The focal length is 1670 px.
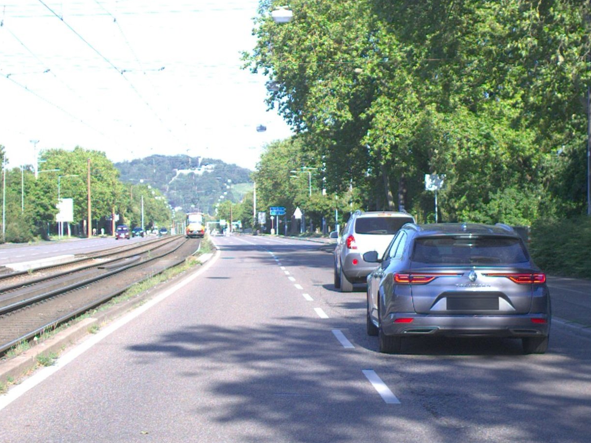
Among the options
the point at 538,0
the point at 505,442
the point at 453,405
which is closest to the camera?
the point at 505,442

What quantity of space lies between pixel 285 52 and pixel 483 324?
61315 mm

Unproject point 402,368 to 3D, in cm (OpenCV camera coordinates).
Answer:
(108, 147, 1683)

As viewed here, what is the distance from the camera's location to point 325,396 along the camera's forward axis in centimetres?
1403

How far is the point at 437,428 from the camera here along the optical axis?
12001mm

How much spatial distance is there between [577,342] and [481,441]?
9.39 meters

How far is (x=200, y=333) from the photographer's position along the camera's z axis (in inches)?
859

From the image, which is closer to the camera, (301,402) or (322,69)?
(301,402)

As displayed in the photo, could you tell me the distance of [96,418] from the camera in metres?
12.5

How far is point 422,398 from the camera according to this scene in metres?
13.9

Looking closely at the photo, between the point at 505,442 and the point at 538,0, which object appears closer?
the point at 505,442

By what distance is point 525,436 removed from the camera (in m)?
11.6

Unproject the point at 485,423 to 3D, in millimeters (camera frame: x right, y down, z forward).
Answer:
(1399, 1482, 12317)

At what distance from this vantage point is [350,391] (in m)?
14.5

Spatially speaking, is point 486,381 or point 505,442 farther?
point 486,381

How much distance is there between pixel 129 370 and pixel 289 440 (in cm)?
531

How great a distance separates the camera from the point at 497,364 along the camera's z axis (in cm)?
1725

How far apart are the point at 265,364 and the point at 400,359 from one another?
1.54 meters

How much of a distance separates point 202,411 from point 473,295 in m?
4.62

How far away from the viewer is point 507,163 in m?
77.1

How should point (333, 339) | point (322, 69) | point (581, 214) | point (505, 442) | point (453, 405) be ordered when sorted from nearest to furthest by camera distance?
point (505, 442) → point (453, 405) → point (333, 339) → point (581, 214) → point (322, 69)

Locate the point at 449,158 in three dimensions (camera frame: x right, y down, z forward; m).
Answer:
(6.99, -2.82, 75.94)

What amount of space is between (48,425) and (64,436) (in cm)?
58
